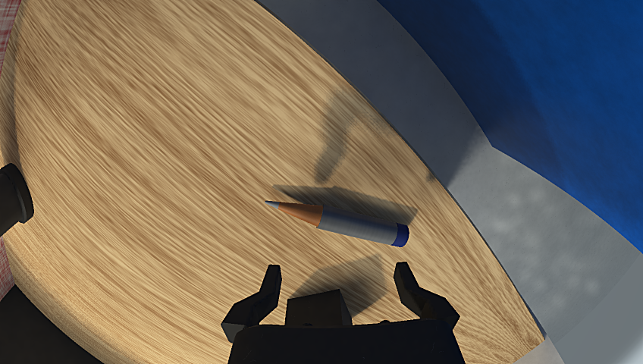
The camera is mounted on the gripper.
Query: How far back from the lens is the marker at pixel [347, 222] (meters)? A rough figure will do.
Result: 0.19 m
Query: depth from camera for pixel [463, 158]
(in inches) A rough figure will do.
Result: 40 in
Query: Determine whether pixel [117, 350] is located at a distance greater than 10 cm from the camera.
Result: yes
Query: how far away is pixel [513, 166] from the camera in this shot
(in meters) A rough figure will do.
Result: 1.02 m
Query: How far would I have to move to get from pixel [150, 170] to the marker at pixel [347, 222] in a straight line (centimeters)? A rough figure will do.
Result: 17 cm
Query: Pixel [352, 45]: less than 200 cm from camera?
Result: yes
